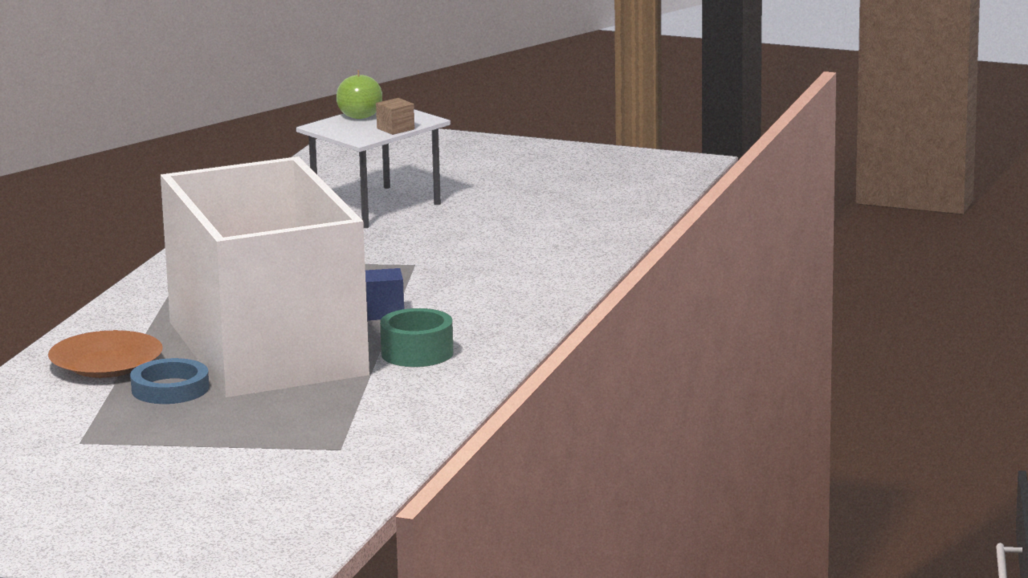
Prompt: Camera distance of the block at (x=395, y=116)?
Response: approximately 15.5 ft

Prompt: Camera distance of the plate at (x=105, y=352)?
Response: approximately 14.0 ft

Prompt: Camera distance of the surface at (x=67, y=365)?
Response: approximately 13.8 ft

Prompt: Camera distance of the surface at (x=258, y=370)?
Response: approximately 13.5 ft

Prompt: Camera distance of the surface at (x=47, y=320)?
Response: approximately 22.3 ft

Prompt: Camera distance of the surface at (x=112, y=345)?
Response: approximately 14.1 ft

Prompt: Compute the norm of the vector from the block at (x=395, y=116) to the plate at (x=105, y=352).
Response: approximately 2.3 ft

